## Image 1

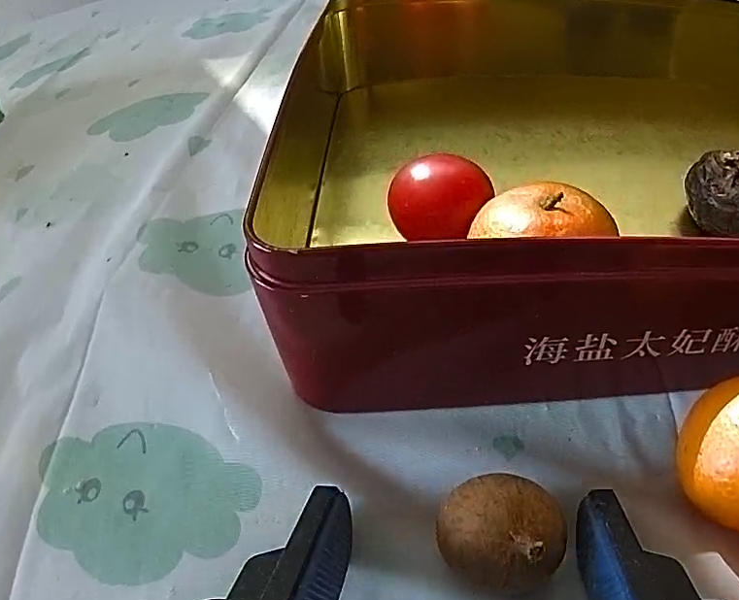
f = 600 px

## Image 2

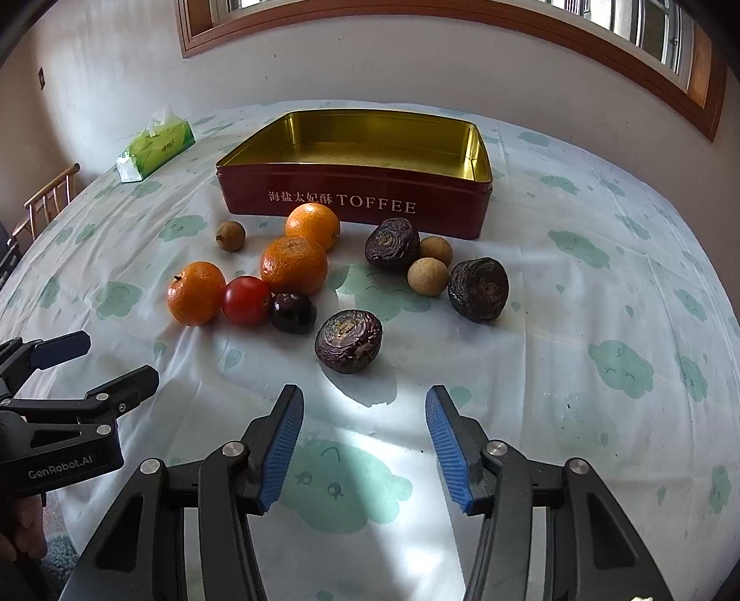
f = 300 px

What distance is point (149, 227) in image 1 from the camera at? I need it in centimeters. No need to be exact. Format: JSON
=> {"result_cm": 22}
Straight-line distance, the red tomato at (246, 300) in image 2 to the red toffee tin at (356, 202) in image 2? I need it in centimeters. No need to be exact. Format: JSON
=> {"result_cm": 12}
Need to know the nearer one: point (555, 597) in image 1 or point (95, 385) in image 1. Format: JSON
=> {"result": "point (555, 597) in image 1"}
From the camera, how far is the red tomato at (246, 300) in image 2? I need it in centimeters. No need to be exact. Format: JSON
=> {"result_cm": 16}
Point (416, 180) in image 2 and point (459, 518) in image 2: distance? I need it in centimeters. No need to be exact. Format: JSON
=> {"result_cm": 21}
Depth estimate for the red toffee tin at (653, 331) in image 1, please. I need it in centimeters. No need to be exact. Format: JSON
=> {"result_cm": 12}
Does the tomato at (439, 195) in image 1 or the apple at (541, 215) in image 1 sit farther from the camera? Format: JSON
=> {"result": "tomato"}
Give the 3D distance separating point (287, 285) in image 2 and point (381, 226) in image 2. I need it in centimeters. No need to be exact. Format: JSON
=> {"result_cm": 7}
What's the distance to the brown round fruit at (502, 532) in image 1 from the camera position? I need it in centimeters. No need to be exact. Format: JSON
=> {"result_cm": 10}
